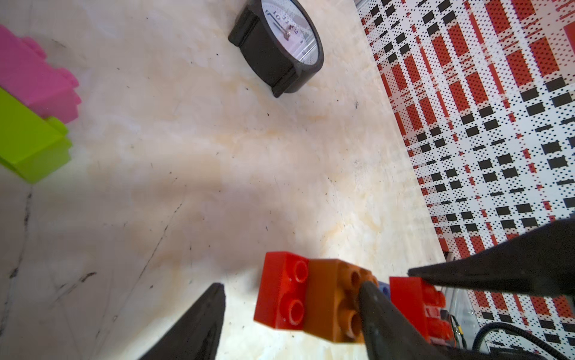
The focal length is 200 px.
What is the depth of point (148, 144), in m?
0.141
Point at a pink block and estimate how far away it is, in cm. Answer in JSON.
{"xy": [54, 80], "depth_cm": 9.5}
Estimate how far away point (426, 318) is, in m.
0.117
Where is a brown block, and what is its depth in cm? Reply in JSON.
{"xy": [332, 321], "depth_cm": 8.8}
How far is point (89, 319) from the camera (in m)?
0.104
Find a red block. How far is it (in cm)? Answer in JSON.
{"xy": [280, 305], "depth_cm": 9.4}
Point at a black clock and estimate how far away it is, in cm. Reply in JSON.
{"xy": [274, 35], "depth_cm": 20.2}
